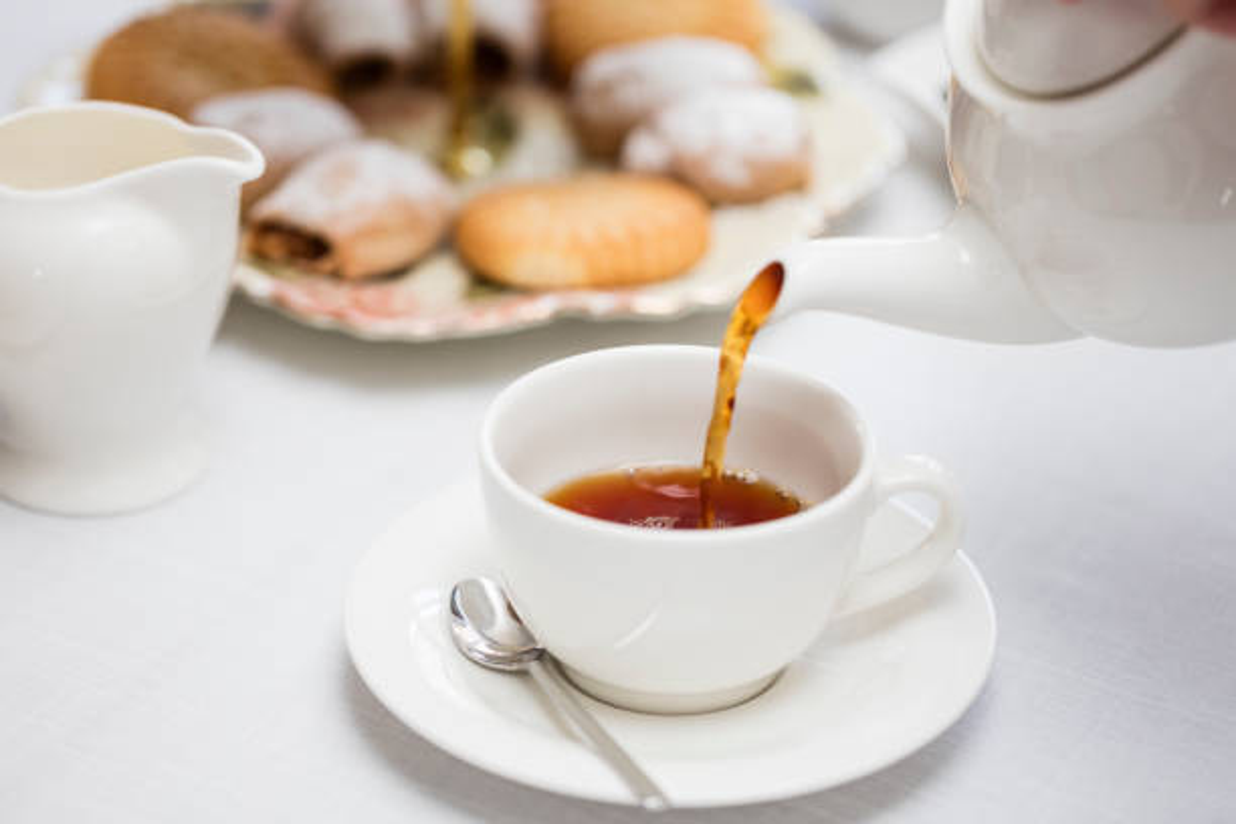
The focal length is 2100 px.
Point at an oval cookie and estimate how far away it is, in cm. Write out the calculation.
Location: (584, 233)
Opposite edges: (455, 239), (707, 225)
Size in the image = √((707 − 455)² + (239 − 225)²) = 252 px
Physical size ≈ 8.3 cm
Distance = focal length × physical size / size in the image = 2100 × 8.3 / 252 = 69.2 cm
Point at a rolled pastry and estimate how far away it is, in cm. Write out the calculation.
Location: (354, 211)
Opposite edges: (249, 231), (453, 192)
Size in the image = √((453 − 249)² + (231 − 192)²) = 208 px
Physical size ≈ 7.0 cm
Distance = focal length × physical size / size in the image = 2100 × 7.0 / 208 = 70.7 cm
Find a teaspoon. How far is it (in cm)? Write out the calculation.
Location: (524, 655)
Opposite edges: (453, 588), (667, 808)
Size in the image = √((667 − 453)² + (808 − 588)²) = 307 px
Physical size ≈ 7.1 cm
Distance = focal length × physical size / size in the image = 2100 × 7.1 / 307 = 48.6 cm
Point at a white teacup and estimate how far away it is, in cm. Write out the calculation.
Location: (691, 576)
Opposite edges: (485, 503), (954, 552)
Size in the image = √((954 − 485)² + (552 − 503)²) = 472 px
Physical size ≈ 10.4 cm
Distance = focal length × physical size / size in the image = 2100 × 10.4 / 472 = 46.3 cm
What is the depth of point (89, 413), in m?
0.559
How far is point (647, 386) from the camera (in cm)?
51.3
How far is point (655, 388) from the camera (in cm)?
51.4
